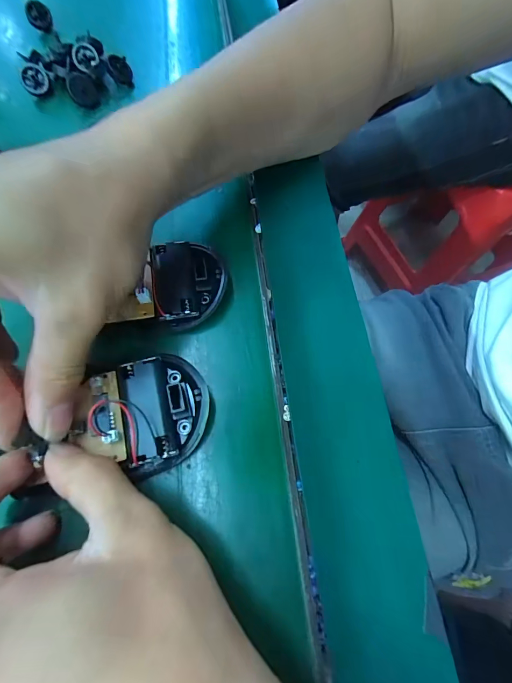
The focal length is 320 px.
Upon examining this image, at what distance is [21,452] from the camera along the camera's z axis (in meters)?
0.14

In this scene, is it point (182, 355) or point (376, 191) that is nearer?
point (182, 355)

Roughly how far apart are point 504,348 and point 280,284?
0.796ft

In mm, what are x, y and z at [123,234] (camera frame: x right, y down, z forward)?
(-51, -42, 123)

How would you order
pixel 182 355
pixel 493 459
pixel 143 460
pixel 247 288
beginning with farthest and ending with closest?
1. pixel 493 459
2. pixel 247 288
3. pixel 182 355
4. pixel 143 460

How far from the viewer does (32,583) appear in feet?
0.30

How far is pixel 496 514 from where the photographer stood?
317 mm

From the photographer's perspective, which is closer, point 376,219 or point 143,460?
point 143,460

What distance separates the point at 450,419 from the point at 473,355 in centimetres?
7.7

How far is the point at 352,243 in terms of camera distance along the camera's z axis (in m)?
1.09

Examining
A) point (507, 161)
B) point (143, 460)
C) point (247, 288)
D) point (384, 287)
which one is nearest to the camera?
point (143, 460)

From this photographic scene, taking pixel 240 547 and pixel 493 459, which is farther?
pixel 493 459

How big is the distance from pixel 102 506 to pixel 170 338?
88 millimetres

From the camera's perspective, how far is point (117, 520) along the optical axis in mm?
111

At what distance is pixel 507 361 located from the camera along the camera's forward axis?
1.001 ft

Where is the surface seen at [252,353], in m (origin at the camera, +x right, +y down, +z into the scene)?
(-0.002, 0.007, 0.182)

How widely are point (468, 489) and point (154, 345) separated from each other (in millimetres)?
347

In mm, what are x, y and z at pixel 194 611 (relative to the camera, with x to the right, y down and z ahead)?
(-19, 82, 97)

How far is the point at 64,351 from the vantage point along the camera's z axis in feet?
0.41

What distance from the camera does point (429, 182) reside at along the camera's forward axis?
61.4 cm

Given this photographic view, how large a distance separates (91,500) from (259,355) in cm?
10.3

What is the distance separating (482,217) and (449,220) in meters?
0.54

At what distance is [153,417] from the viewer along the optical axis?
0.499ft
